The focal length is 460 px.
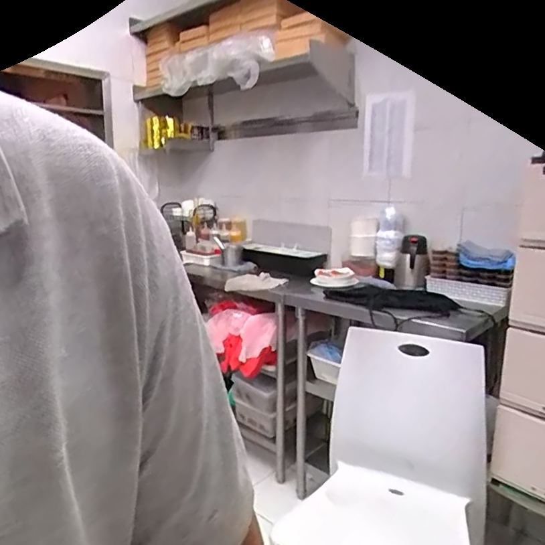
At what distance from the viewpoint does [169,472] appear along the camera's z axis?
23.1 cm

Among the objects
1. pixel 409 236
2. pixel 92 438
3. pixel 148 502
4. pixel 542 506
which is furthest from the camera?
pixel 409 236

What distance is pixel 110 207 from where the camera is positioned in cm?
19.5

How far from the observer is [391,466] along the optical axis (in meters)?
1.221

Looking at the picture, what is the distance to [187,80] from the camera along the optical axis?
176.5cm

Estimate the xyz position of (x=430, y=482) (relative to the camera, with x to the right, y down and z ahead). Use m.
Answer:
(0.402, 0.535, 1.170)

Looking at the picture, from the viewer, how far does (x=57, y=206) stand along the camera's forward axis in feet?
0.598

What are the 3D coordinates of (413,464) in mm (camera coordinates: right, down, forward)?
(377, 515, 1228)

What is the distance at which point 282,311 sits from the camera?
1639 mm

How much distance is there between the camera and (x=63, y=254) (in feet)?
0.586

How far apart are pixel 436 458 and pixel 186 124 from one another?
5.427 ft

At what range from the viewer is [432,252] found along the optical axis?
57.62 inches

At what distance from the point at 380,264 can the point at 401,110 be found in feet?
1.700

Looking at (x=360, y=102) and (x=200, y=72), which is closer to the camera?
(x=360, y=102)

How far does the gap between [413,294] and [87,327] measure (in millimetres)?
1416

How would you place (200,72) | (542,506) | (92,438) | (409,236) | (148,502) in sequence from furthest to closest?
(200,72)
(409,236)
(542,506)
(148,502)
(92,438)

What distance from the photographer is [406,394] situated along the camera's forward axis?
1.241 metres

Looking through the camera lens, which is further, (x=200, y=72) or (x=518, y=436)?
(x=200, y=72)

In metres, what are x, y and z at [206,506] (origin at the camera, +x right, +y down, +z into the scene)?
(-0.035, 0.124, 0.244)

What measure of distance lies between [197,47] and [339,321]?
1.178 m

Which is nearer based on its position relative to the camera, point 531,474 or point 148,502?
point 148,502

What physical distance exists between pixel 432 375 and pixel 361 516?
1.271 ft

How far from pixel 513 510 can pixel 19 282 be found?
68.12 inches
